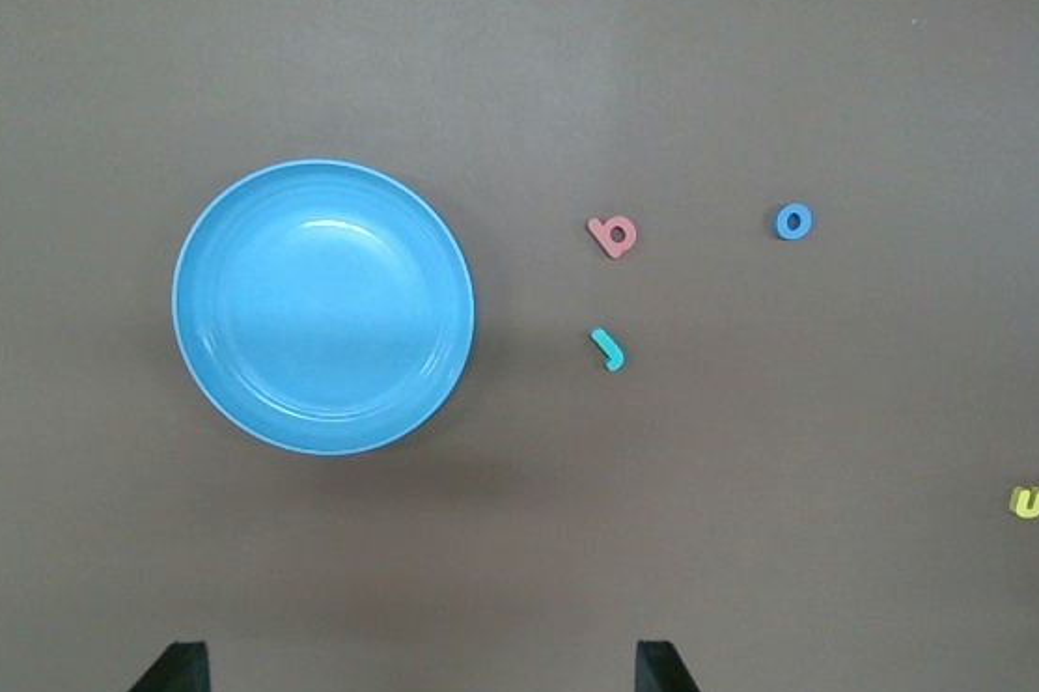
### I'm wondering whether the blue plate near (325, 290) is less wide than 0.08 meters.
nope

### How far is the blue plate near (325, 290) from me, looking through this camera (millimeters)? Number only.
495

